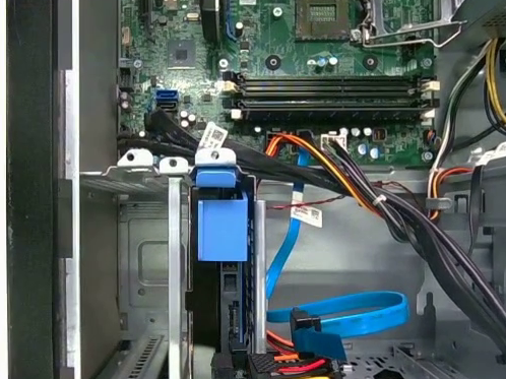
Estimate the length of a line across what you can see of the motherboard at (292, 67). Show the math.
True span ≈ 24.4 cm
Edges: (121, 67), (435, 67)
Span in the image = 435 - 121 = 314 px
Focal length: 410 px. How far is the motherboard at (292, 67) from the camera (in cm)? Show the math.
Distance from the camera = focal length * true span / span in the image = 410 * 24.4 / 314 = 31.9 cm
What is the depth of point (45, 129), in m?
0.157
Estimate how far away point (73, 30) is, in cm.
16.3
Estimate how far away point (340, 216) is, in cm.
33.1
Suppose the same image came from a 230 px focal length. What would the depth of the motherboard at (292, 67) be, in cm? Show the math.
Distance from the camera = focal length * true span / span in the image = 230 * 24.4 / 314 = 17.9 cm
